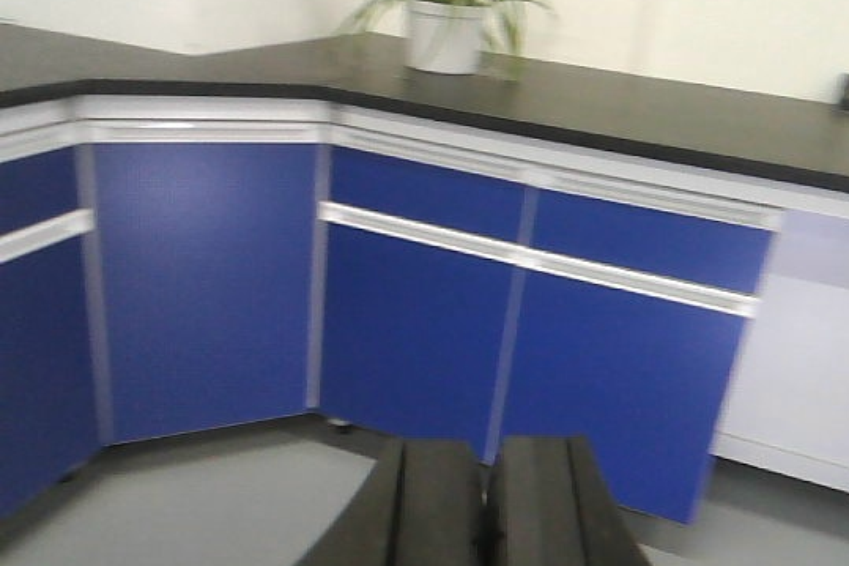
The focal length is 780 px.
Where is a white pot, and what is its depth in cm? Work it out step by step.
Location: (444, 32)
Endpoints: (407, 35), (484, 43)
Size in the image = √((484 − 407)² + (43 − 35)²) = 77 px
Actual size ≈ 15.7 cm
Distance from the camera = focal length × actual size / size in the image = 780 × 15.7 / 77 = 159.0 cm
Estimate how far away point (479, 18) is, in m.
1.576
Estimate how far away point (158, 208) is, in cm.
134.5
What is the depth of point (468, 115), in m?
1.281
